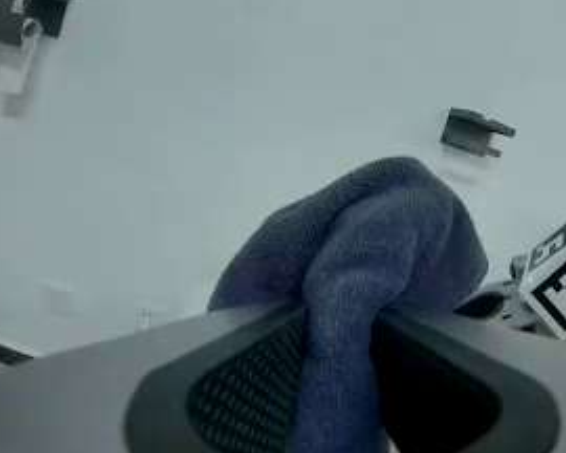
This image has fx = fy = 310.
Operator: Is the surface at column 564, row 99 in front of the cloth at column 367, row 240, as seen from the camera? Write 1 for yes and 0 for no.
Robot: 0
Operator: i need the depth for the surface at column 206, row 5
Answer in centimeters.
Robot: Estimated at 55.7 cm.
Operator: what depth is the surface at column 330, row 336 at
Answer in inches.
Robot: I'd estimate 4.1 in.
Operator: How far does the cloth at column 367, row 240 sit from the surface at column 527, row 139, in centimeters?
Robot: 101.3 cm or so.
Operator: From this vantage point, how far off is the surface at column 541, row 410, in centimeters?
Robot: It's about 4.9 cm away.
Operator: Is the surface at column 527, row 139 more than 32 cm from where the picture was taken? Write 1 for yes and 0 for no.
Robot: 1
